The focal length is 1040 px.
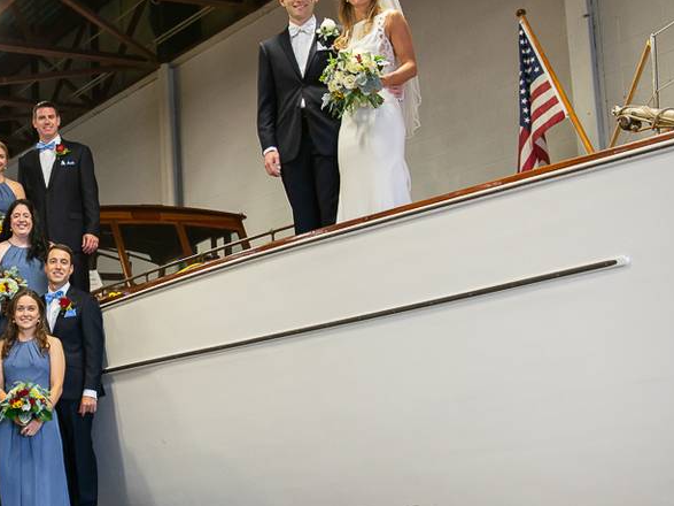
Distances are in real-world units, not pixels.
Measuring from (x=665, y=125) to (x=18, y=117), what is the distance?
13.4m

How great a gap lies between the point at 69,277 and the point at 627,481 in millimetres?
2878

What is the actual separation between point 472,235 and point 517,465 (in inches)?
30.3

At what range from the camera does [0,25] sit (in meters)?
14.0

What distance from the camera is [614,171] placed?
10.7 ft

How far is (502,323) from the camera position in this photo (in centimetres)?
345

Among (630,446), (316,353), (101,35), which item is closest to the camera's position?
(630,446)

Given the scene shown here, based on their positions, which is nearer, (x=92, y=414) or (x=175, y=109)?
(x=92, y=414)

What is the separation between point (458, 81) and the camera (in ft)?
28.8

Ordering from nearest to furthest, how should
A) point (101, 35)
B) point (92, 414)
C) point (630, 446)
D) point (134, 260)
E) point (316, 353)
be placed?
1. point (630, 446)
2. point (316, 353)
3. point (92, 414)
4. point (134, 260)
5. point (101, 35)

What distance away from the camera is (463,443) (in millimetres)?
3539

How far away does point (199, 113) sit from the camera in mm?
12273

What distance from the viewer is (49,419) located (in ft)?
14.7

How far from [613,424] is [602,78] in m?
4.74

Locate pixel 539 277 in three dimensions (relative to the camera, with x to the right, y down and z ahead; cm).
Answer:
(64, 8, 339)

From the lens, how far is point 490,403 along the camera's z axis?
3471 millimetres

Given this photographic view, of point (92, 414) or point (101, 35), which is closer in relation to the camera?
point (92, 414)

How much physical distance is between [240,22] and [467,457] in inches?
341

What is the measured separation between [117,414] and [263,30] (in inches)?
271

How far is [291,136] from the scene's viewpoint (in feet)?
14.8

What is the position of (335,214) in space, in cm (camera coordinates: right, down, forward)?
(-1, -17, 450)

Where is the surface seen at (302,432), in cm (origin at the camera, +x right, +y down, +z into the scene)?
(-13, 70, 407)

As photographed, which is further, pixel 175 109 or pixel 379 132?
pixel 175 109
